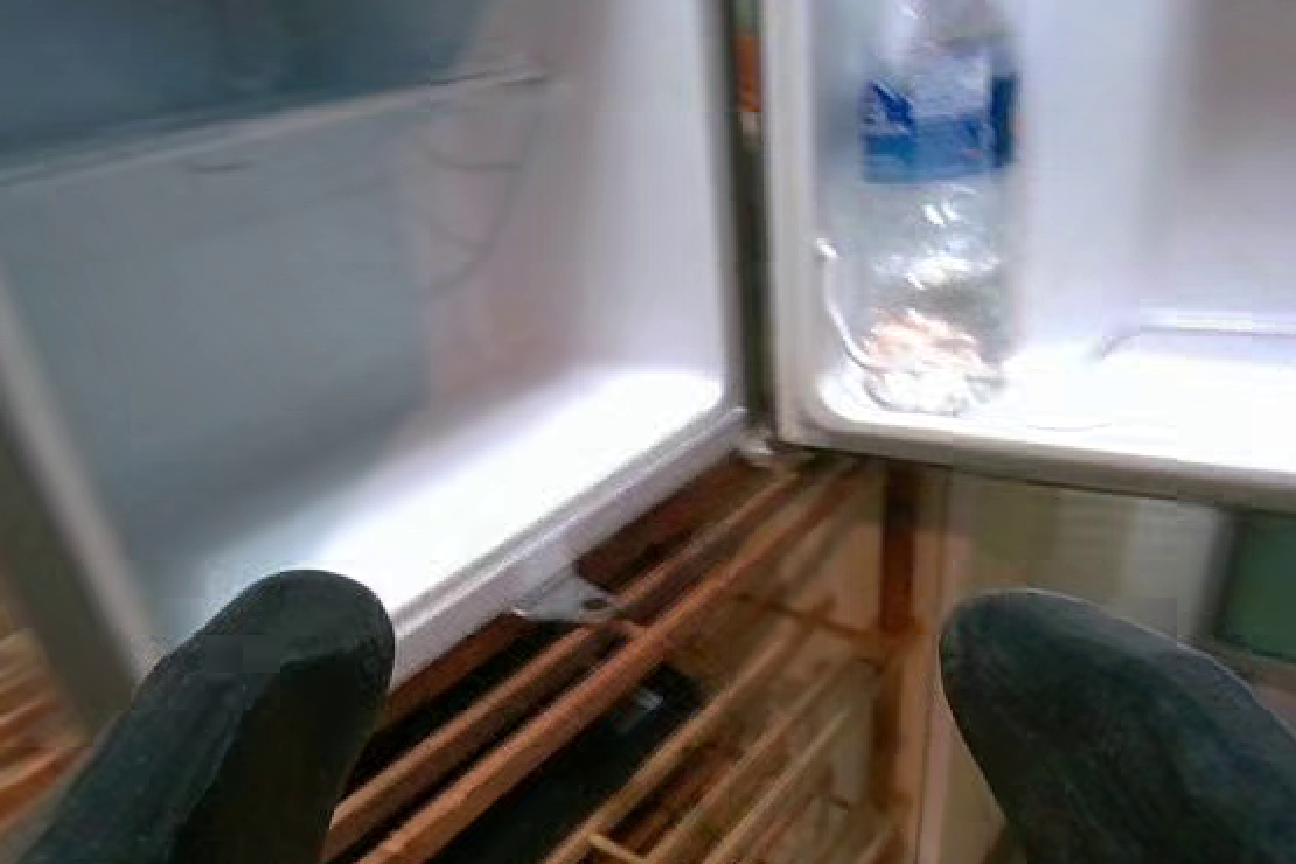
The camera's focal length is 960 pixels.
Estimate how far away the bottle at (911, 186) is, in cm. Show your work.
Actual size ≈ 5.3 cm
Edge pixels: (860, 185), (1005, 189)
Apparent size = √((1005 − 860)² + (189 − 185)²) = 145 px
Depth = focal length × actual size ÷ apparent size = 960 × 5.3 ÷ 145 = 35.1 cm
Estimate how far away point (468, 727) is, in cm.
39.2
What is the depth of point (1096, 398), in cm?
38.5
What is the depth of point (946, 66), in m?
0.34
